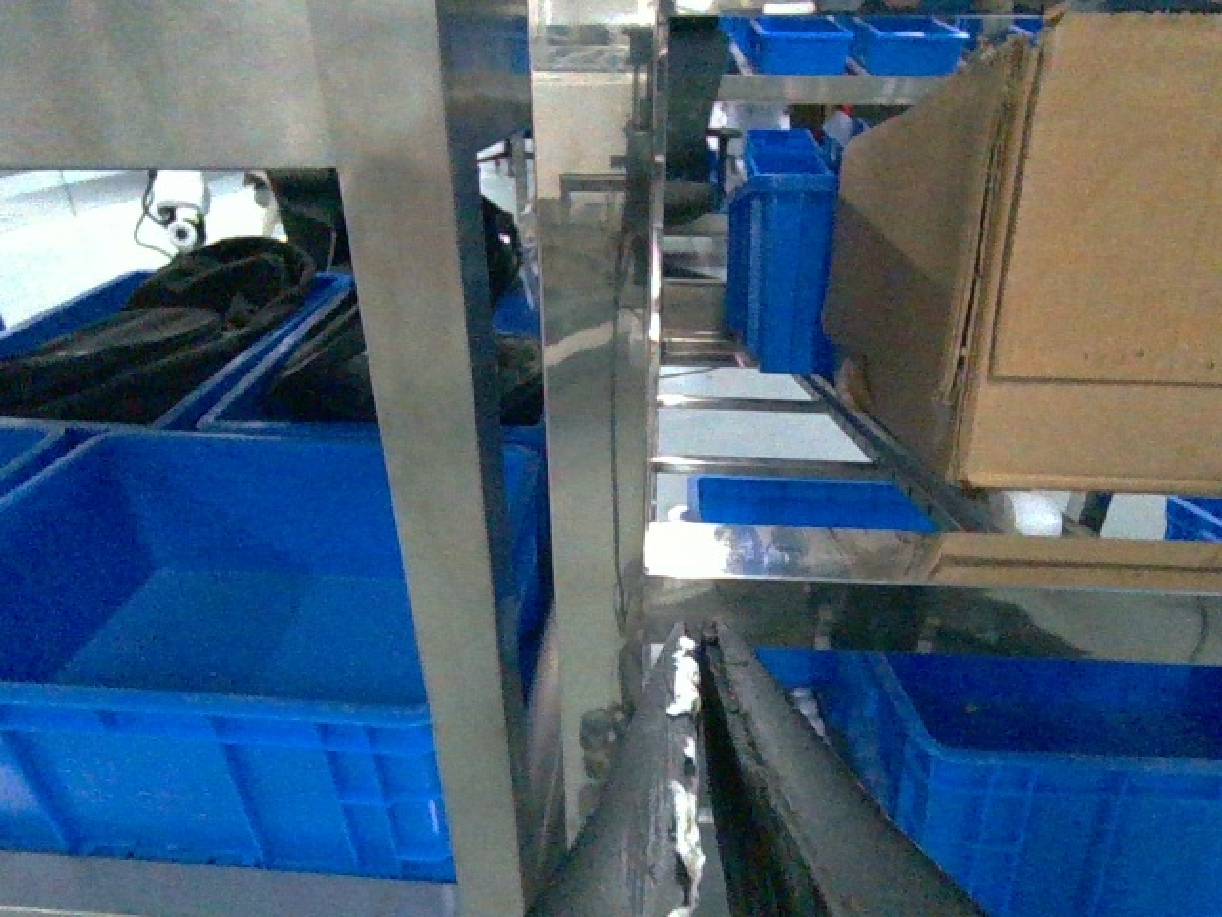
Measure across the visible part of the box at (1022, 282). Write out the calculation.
True size ≈ 18.7 cm
Edge pixels: (1022, 42), (1022, 488)
Size in pixels = 488 - 42 = 446 px
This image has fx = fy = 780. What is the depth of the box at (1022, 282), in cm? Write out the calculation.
Depth = focal length × true size / size in pixels = 780 × 18.7 / 446 = 32.7 cm
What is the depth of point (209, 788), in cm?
48.1
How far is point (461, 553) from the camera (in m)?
0.320
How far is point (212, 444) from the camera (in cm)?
75.3
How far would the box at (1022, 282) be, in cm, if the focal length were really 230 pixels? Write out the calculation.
Depth = focal length × true size / size in pixels = 230 × 18.7 / 446 = 9.6 cm
